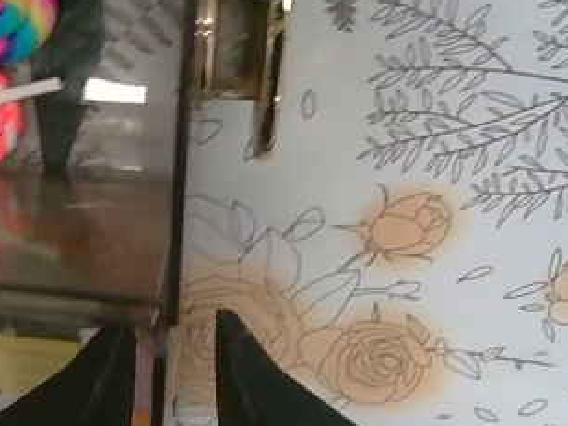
* **depth gap point (342,393) vs point (338,142):** 2.7 cm
* **point (295,262) z-depth:** 18.4 cm
* **depth reading for point (279,270):** 18.4 cm
* **Euclidean distance point (404,165) to point (295,262):** 3.5 cm
